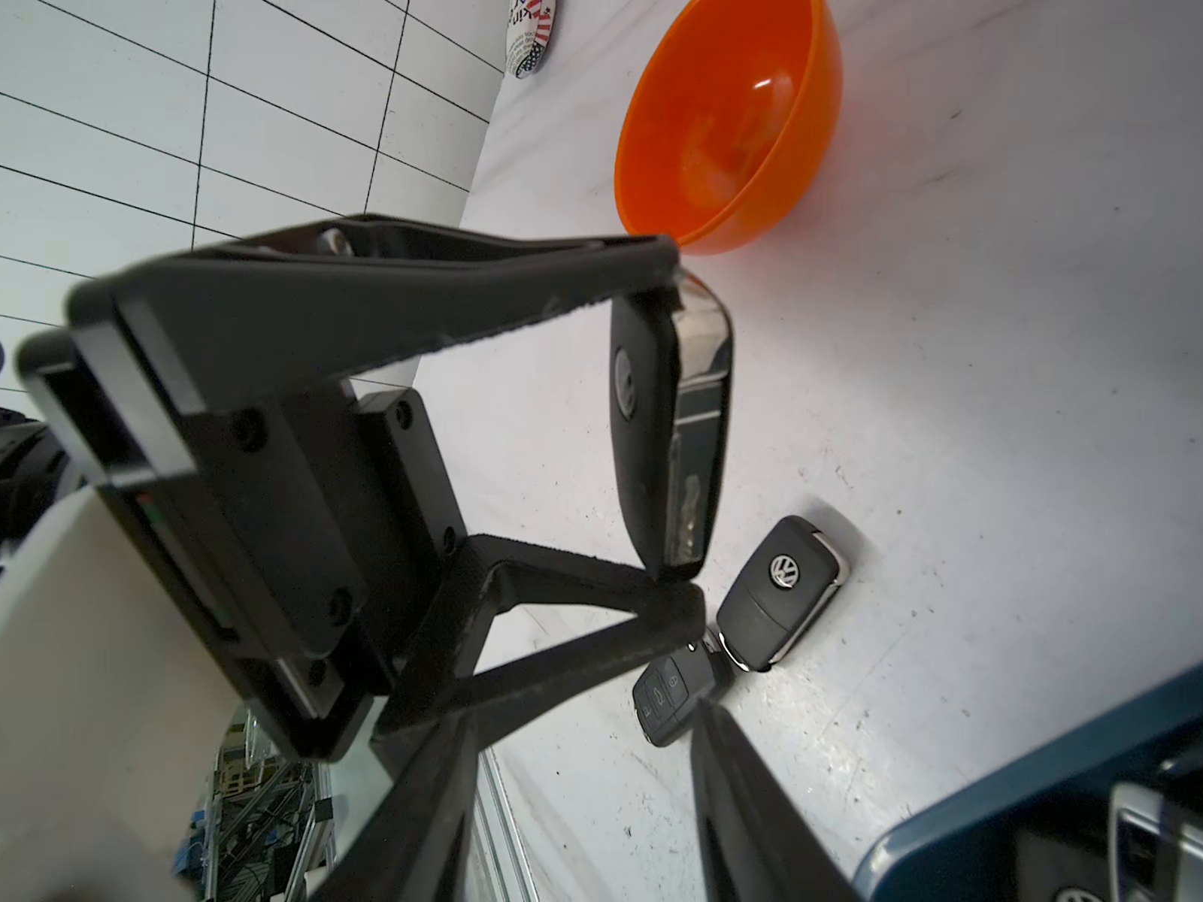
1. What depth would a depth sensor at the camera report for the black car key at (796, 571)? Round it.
8 inches.
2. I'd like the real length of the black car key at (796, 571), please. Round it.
3 inches.
